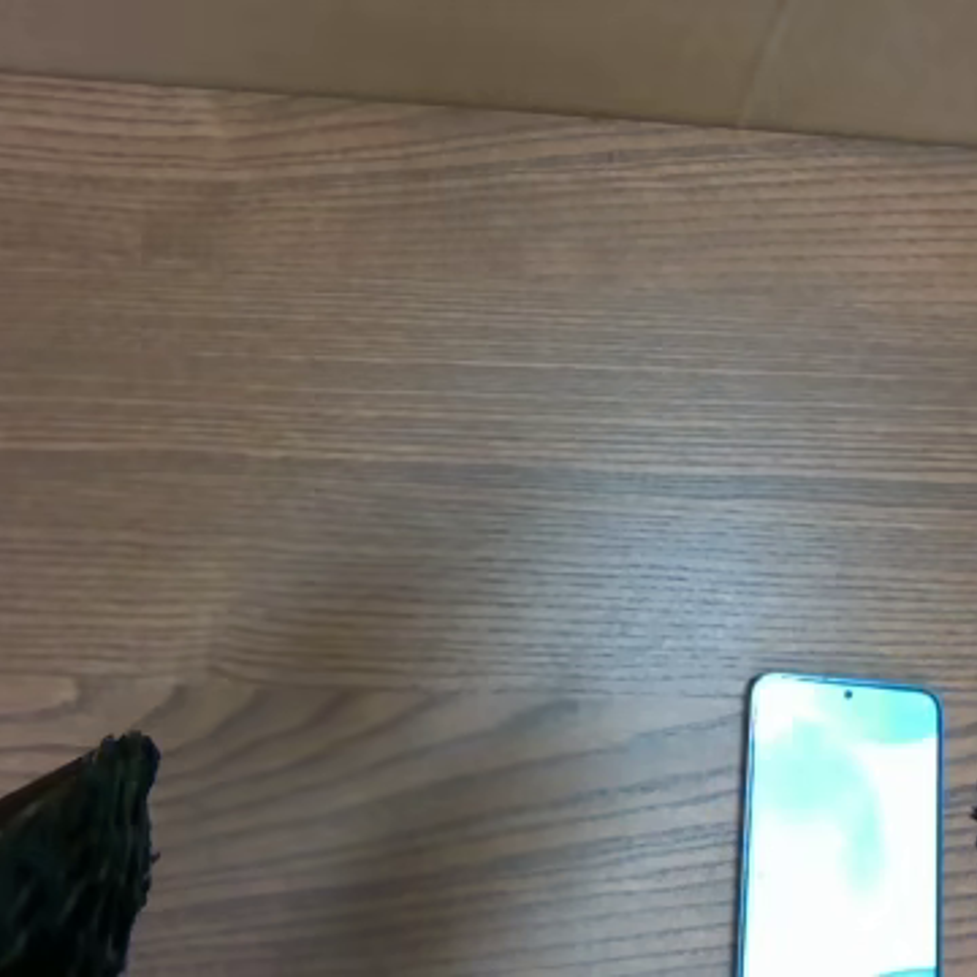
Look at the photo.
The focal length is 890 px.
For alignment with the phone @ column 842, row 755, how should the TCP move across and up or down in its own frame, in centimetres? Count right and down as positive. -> [+10.1, +16.7]
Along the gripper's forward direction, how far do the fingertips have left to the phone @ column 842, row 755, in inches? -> 7.4
